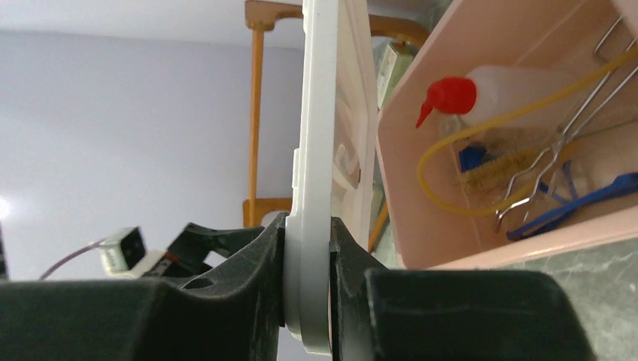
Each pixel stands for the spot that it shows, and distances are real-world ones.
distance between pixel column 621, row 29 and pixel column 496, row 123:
123 mm
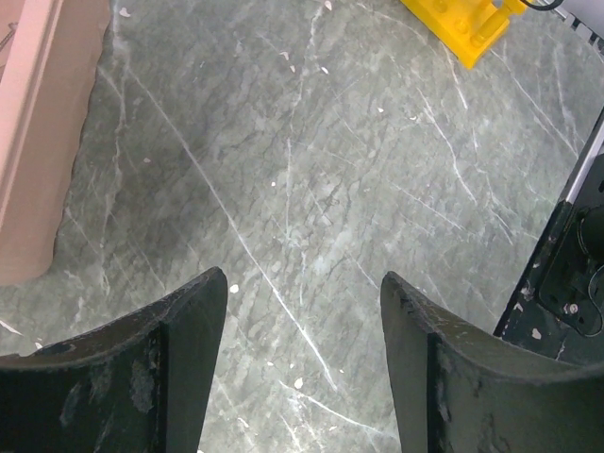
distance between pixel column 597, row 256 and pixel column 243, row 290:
345 mm
